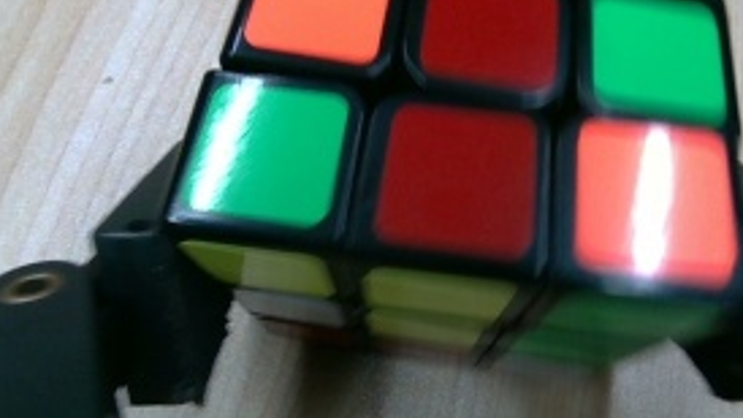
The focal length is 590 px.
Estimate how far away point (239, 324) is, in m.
0.108
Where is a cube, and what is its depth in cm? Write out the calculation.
Pixel: (486, 44)
Endpoints: (407, 25), (568, 48)
Size in the image = √((568 − 407)² + (48 − 25)²) = 163 px
Actual size ≈ 1.7 cm
Depth = focal length × actual size / size in the image = 590 × 1.7 / 163 = 6.2 cm
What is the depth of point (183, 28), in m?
0.134
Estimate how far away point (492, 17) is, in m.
0.063
